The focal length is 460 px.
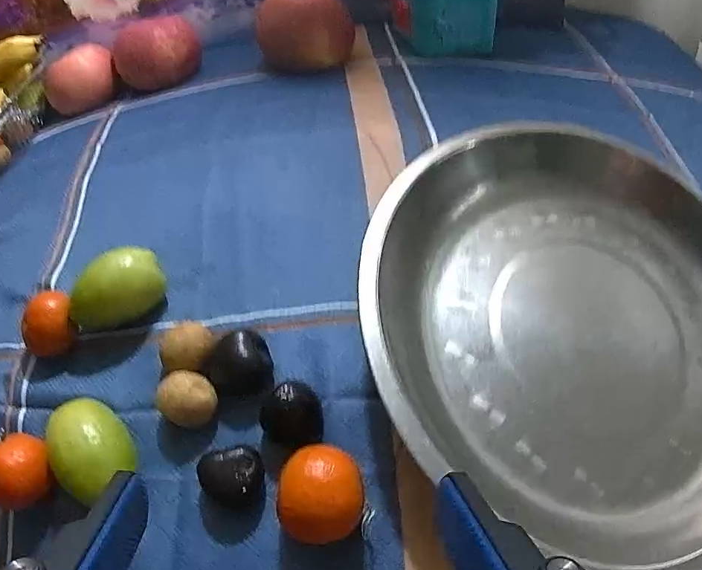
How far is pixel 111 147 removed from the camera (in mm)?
305

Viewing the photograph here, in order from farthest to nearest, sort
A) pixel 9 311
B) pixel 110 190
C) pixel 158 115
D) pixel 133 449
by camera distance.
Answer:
pixel 158 115 → pixel 110 190 → pixel 9 311 → pixel 133 449

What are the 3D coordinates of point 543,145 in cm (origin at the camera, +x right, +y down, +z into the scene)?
(11.1, -8.2, 23.7)

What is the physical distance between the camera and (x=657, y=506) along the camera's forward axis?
150 mm

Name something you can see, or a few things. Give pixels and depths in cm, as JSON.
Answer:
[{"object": "orange", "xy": [318, 493], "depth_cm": 14.0}, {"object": "steel bowl", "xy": [445, 234], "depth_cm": 22.8}, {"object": "green fruit", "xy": [91, 448], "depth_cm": 15.0}]

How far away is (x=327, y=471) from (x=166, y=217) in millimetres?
183

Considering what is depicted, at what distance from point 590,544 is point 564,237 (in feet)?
0.517

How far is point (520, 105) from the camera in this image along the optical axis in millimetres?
298

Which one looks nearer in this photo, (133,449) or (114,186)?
(133,449)

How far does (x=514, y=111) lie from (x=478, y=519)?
0.282m

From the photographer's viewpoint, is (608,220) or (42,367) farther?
(608,220)

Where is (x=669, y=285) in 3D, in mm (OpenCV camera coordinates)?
(182, -8, 214)

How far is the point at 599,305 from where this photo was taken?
0.210 meters

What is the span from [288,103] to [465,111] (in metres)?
0.121

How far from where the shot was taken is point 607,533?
0.142m

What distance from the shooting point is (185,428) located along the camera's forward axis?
18.4 centimetres

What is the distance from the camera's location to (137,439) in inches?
7.17

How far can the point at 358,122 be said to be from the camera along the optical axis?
28.2 centimetres
